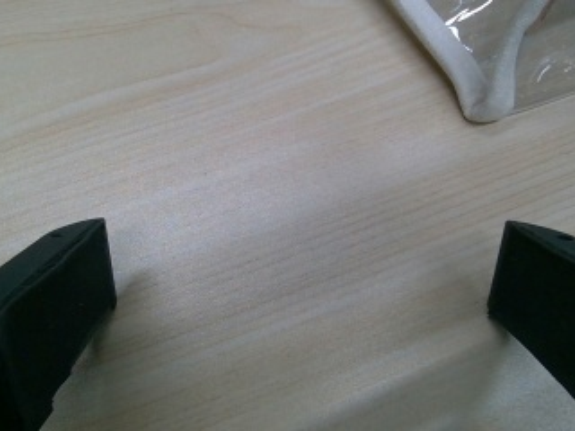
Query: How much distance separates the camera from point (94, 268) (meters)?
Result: 0.078 m or so.
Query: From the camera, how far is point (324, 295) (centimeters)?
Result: 10.3 cm, roughly.
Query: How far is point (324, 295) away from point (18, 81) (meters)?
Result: The distance is about 0.125 m.
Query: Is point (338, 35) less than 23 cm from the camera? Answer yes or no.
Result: Yes.
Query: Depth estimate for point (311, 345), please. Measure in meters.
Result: Around 0.097 m.
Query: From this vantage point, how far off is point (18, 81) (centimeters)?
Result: Around 12.9 cm.
